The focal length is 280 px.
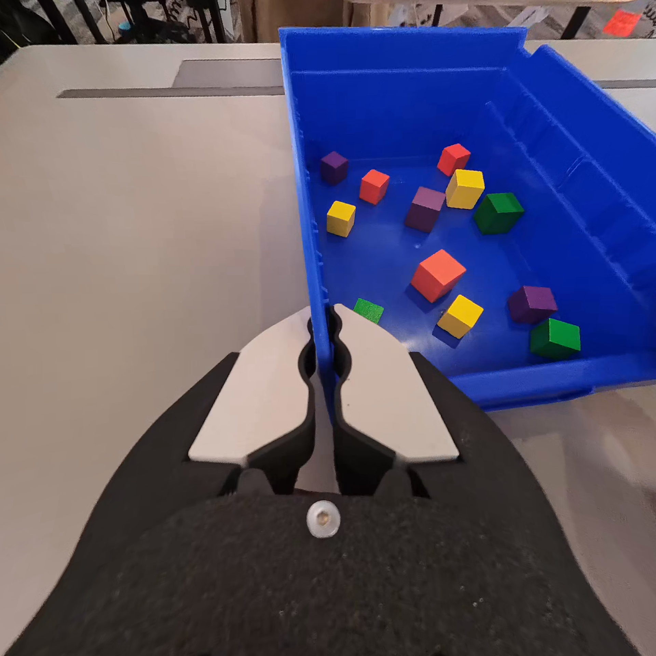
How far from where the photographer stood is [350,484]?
161 mm

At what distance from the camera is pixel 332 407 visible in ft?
0.407

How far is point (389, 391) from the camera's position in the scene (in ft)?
0.263

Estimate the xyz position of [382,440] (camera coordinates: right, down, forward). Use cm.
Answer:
(1.3, 2.7, 6.6)

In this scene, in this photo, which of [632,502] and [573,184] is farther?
[573,184]

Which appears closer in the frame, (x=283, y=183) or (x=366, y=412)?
(x=366, y=412)

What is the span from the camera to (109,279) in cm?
23.6

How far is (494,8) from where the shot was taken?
8.741ft

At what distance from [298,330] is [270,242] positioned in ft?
0.586

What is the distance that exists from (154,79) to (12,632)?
59.1 centimetres

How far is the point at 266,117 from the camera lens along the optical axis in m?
0.361

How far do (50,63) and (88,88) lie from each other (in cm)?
11.8

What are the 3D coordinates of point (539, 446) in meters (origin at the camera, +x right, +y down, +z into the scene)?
(0.136, 0.076, 0.177)

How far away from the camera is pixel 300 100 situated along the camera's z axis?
0.814 feet

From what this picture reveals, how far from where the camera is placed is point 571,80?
0.200m

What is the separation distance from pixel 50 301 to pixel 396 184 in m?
0.331

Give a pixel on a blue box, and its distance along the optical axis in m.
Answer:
[390, 106], 0.263 m

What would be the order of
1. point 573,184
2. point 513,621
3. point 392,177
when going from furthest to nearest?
point 392,177 → point 573,184 → point 513,621
